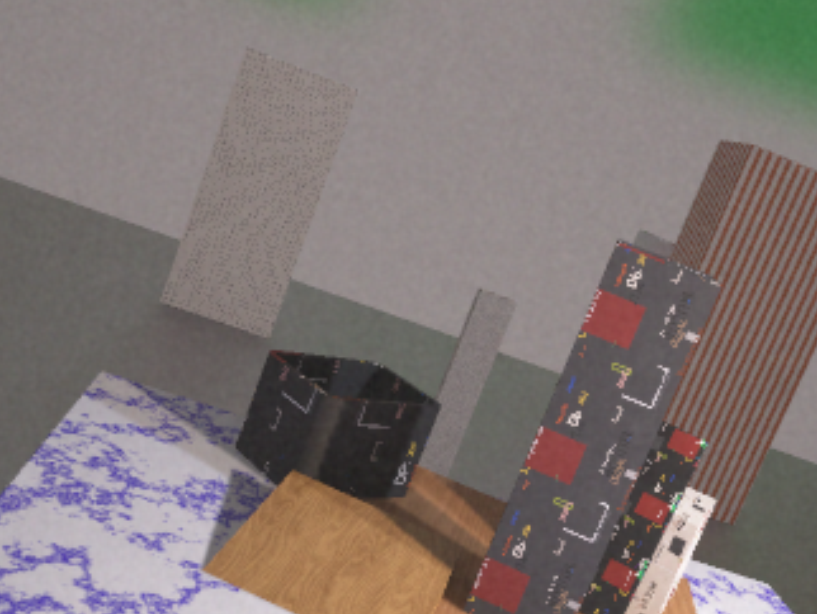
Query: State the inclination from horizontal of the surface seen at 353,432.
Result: about 90 degrees
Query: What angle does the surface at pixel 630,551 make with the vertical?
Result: about 23 degrees
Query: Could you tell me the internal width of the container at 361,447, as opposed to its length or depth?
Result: about 77 millimetres
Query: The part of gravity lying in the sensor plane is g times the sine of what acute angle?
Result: about 80 degrees
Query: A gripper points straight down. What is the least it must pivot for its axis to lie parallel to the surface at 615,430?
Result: about 0 degrees
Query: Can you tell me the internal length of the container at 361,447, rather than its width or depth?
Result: about 112 millimetres
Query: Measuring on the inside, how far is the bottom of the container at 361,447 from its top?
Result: about 75 millimetres
